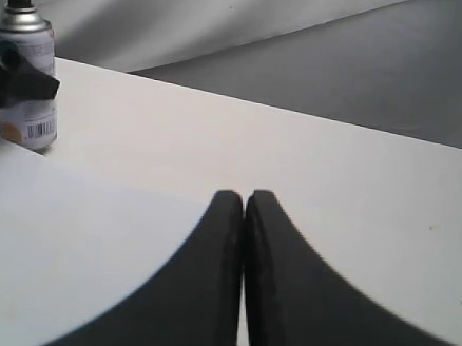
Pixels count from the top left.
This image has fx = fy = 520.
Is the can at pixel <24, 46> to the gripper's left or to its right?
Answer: left
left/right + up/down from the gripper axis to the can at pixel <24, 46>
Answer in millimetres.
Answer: 198 left, 45 down
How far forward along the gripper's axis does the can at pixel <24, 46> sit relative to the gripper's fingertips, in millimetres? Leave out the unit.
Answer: 388
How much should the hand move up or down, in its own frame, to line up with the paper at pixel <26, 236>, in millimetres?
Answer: 181 down
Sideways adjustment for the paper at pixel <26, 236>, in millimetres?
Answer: 174 left
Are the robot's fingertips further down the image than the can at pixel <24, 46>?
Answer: yes
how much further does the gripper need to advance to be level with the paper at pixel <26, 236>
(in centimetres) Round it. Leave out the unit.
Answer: 28
